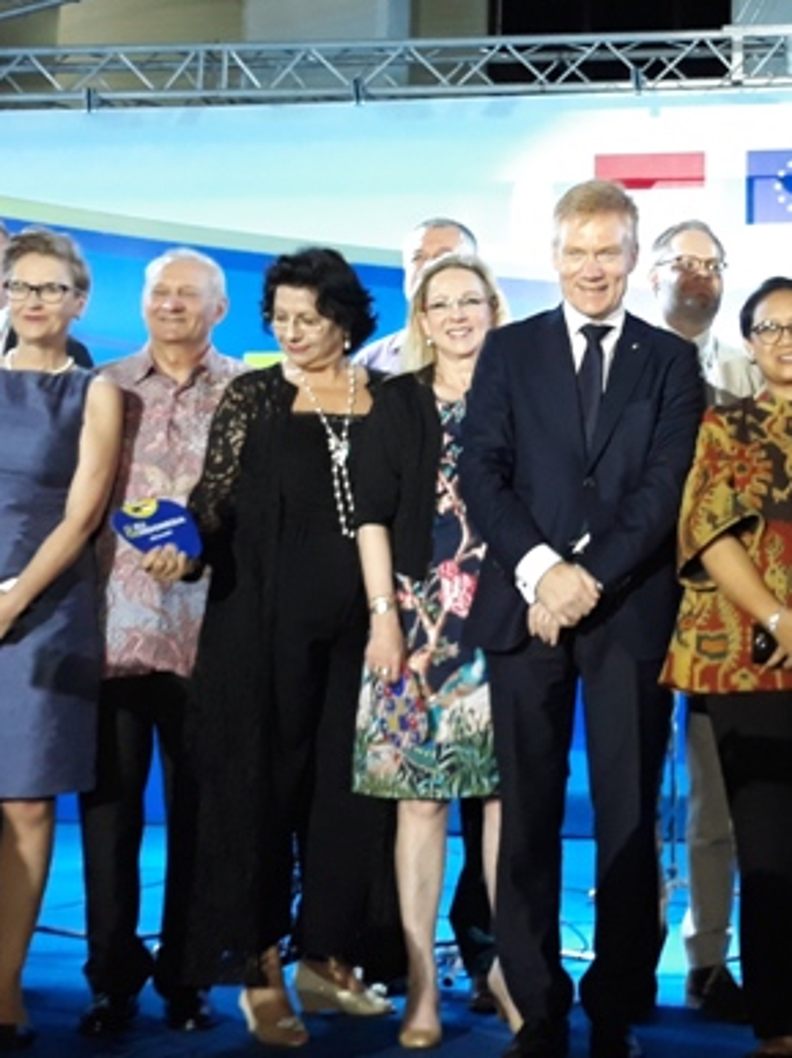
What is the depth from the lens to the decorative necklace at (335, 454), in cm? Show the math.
Edge pixels: (308, 376), (350, 536)
Physical size parallel to the image plane ≈ 36.8 cm
Apparent size = √((350 - 308)² + (536 - 376)²) = 165 px
Focal length ≈ 1710 px
Depth = focal length · physical size / apparent size = 1710 · 36.8 / 165 = 381.4 cm
